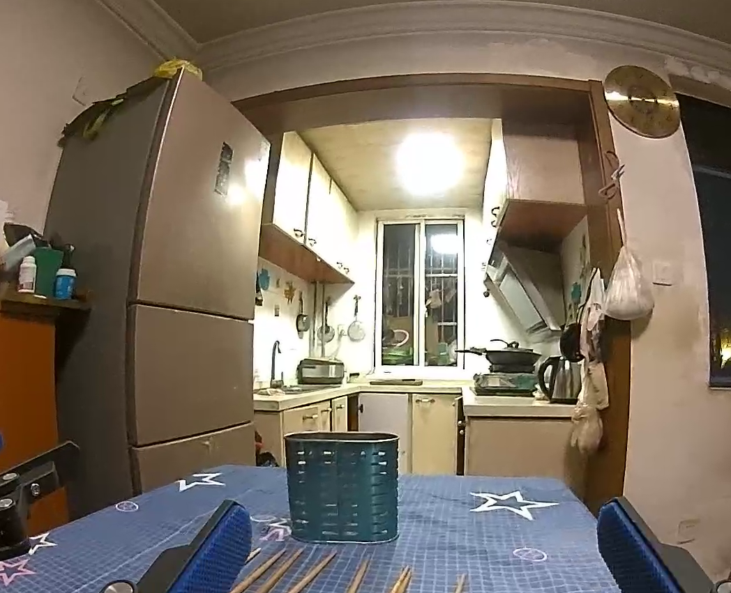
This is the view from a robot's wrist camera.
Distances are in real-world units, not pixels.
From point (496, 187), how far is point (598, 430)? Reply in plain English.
I'd say 138 centimetres.

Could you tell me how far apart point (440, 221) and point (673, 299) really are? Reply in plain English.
Best guess: 269 centimetres.

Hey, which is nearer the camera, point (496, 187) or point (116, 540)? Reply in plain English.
It looks like point (116, 540) is nearer.

